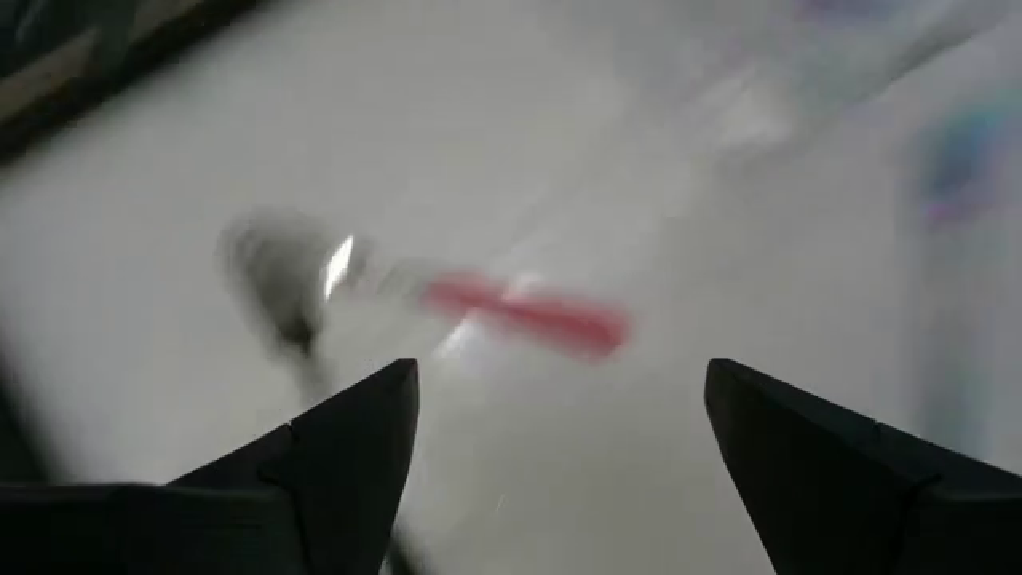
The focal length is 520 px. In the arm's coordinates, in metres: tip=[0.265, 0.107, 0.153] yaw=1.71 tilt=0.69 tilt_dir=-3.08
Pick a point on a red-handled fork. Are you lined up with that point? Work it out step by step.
Red-handled fork: pixel (462, 304)
Spot straight below the gripper: (517, 436)
Error right in the image ~ -0.029 m
Error up in the image ~ 0.068 m
Image right, in the arm's axes = (cos(yaw), sin(yaw)) = (cos(1.71), sin(1.71)) = (-0.139, 0.990)
Image up, in the arm's axes = (-sin(yaw), cos(yaw)) = (-0.990, -0.139)
Move = error right * image right + error up * image up = -0.029 * (-0.139, 0.990) + 0.068 * (-0.990, -0.139) = (-0.063, -0.038) m
New position = tip + move = (0.265, 0.107) + (-0.063, -0.038) = (0.202, 0.069) m
Length of the move = sqrt((-0.063)**2 + (-0.038)**2) = 0.074 m
Lined up (within 0.02 m)? 0.074 >= 0.02, so no
